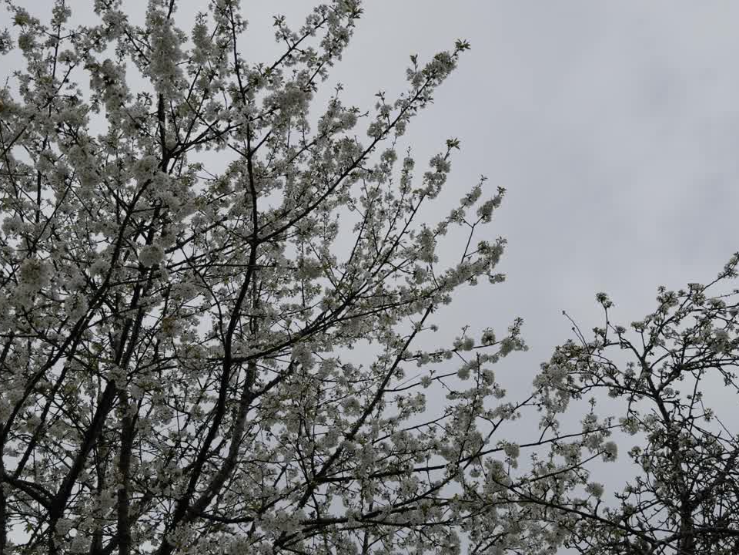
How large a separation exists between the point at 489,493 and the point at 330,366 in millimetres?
2197

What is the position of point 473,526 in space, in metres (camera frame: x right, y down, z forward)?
(1.05, 2.51, 6.03)

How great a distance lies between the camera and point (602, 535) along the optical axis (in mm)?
4044

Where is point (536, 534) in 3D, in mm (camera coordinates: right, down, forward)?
(1900, 2925, 6790)

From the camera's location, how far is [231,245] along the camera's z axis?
5888mm

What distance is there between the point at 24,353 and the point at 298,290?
10.4ft

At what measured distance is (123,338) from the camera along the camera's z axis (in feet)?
18.6

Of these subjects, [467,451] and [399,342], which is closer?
[467,451]

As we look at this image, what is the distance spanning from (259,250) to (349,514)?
2.85 m

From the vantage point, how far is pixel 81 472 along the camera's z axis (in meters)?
6.01

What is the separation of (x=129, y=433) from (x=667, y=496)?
500 centimetres

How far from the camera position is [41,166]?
5.36m

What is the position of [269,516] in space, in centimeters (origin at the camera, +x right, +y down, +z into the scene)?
(-83, 198, 504)

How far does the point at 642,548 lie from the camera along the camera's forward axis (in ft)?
12.5

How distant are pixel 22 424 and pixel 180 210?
2590mm

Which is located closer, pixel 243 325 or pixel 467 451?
pixel 467 451

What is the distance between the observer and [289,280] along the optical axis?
7975 millimetres

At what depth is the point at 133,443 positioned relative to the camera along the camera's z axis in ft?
21.4

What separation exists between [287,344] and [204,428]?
5.36 ft

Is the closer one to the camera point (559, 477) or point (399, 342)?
point (559, 477)

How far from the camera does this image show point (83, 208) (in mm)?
6438
